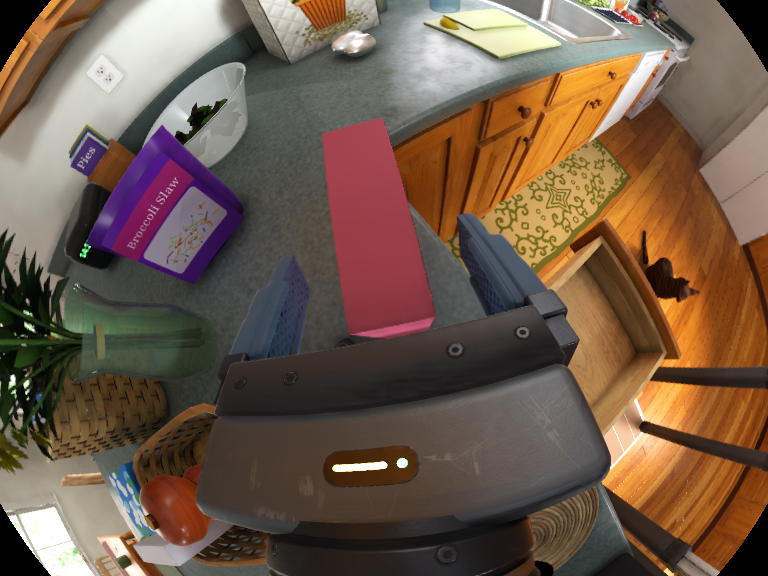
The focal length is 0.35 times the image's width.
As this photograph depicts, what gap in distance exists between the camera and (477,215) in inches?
41.53

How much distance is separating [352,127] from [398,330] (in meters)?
0.13

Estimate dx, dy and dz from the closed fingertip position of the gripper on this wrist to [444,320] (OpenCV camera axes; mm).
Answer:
(70, 55, 132)

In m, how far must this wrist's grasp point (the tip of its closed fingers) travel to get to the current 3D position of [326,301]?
0.17

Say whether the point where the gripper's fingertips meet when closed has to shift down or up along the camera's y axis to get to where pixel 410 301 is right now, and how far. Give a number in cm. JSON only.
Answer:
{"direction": "down", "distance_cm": 2.5}

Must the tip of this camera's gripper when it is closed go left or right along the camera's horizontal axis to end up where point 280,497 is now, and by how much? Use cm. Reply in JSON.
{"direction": "left", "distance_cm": 1.8}

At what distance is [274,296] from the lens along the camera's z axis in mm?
118

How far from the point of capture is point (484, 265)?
0.333 feet

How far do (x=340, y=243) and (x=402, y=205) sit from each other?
3.6 cm

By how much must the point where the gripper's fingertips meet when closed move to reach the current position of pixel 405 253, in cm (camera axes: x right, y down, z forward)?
(1.3, 0.3, -3.0)

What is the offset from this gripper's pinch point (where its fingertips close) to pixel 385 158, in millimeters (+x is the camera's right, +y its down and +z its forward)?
(4, -52, -18)

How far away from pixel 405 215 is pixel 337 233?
0.04 meters

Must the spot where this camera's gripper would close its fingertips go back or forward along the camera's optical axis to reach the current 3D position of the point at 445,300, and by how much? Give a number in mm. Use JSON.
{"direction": "forward", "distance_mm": 136}

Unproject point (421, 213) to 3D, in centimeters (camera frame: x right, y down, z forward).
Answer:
(10.1, -20.1, 69.3)

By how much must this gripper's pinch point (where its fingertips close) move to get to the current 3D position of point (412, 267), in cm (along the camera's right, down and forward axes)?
(1.6, 1.0, -3.2)

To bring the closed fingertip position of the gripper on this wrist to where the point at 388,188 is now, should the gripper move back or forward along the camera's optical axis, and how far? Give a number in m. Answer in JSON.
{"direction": "back", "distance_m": 0.022}

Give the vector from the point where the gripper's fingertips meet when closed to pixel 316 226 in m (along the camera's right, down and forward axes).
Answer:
(-0.084, -0.060, 0.177)

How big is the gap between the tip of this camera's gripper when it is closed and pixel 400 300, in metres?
0.04

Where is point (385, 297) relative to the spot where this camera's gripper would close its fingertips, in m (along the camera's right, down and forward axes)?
(0.004, 0.024, -0.033)

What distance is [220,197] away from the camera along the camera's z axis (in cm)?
29.7
